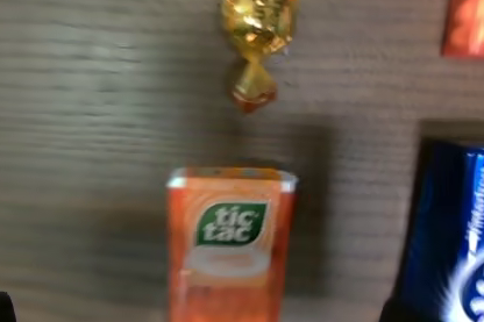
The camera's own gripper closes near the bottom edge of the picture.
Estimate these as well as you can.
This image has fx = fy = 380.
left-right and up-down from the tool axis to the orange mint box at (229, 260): 0.011 m to the right and 0.005 m up
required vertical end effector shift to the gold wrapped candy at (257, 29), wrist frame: 0.066 m up
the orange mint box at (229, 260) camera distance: 0.111 m
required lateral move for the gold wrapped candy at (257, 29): right
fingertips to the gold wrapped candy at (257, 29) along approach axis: 0.042 m
